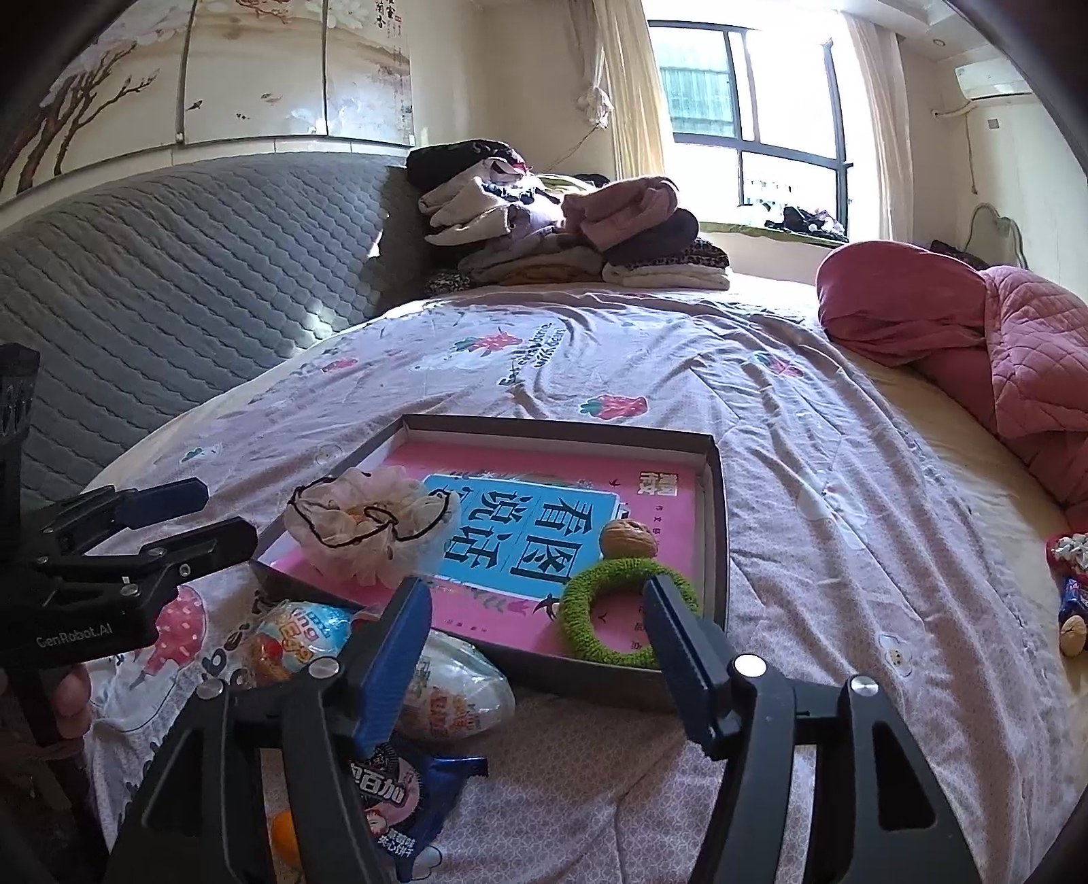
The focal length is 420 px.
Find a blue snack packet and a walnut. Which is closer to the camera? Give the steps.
Blue snack packet: pixel (402, 792), depth ≈ 12.0 cm
Walnut: pixel (628, 538), depth ≈ 23.6 cm
Comparison: 12.0 < 23.6
Answer: blue snack packet
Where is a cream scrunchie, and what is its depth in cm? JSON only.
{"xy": [367, 527], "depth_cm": 23.5}
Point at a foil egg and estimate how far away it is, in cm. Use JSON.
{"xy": [293, 643], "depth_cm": 15.9}
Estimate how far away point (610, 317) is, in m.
0.736
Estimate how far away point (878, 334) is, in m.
0.535
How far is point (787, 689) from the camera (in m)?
0.061
